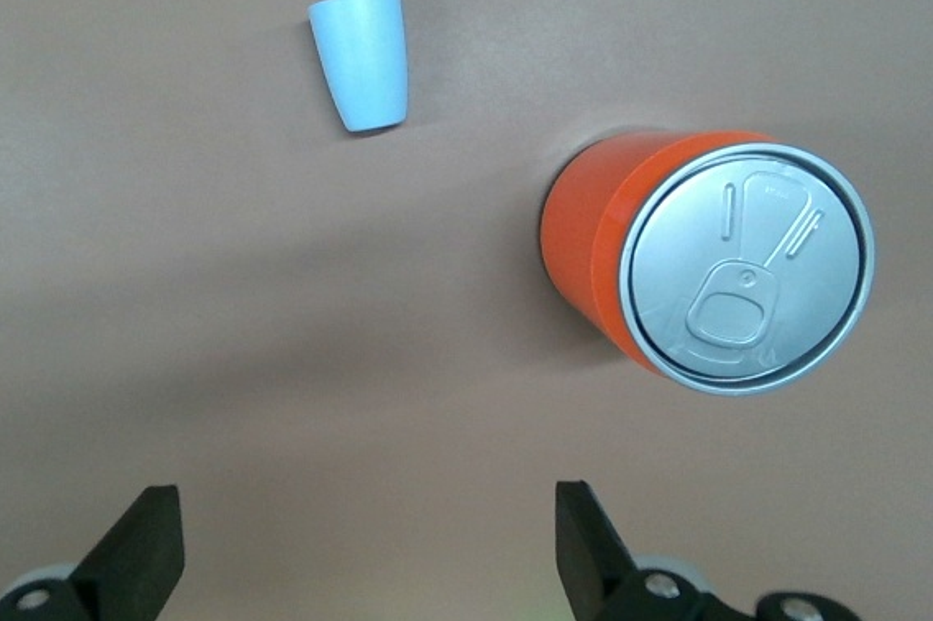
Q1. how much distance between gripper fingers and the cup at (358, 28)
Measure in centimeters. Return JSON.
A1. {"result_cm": 42.6}

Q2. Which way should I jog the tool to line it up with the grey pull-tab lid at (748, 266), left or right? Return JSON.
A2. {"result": "right"}

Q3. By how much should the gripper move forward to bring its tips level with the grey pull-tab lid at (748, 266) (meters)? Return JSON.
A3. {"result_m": 0.243}

